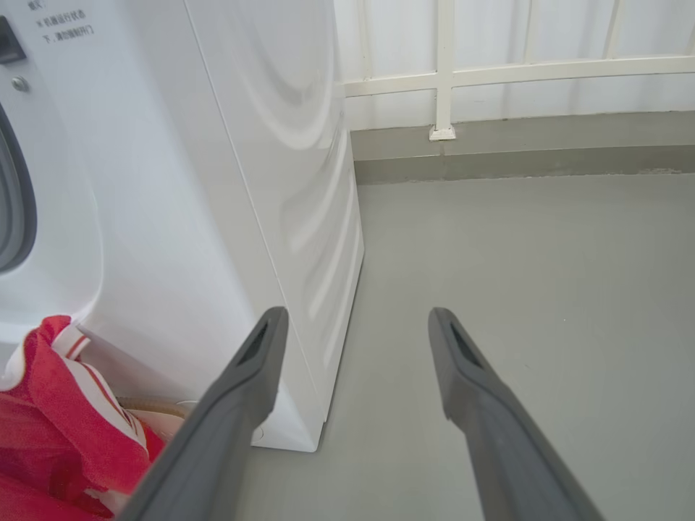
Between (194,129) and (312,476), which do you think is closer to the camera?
(194,129)

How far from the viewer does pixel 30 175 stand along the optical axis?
245mm

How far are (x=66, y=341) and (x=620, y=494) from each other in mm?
567

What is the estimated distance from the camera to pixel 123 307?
0.290 m

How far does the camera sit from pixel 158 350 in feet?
1.067

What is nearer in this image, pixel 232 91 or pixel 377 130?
pixel 232 91

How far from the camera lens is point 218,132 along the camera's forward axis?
22.2 centimetres

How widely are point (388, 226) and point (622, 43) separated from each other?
0.742 m

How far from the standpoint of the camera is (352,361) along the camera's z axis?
0.544 metres

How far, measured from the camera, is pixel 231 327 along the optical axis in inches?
11.17

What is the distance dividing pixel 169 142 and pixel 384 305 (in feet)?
1.591

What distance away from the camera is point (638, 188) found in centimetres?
77.3

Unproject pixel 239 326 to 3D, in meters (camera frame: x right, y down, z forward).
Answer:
(-0.086, 0.053, 0.282)

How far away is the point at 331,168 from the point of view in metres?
0.486

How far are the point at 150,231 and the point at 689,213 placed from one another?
930mm

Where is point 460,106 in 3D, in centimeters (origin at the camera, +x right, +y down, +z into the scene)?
(33.0, -45.1, 103.5)

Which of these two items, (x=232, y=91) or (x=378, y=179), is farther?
(x=378, y=179)

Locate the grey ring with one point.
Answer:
(17, 202)
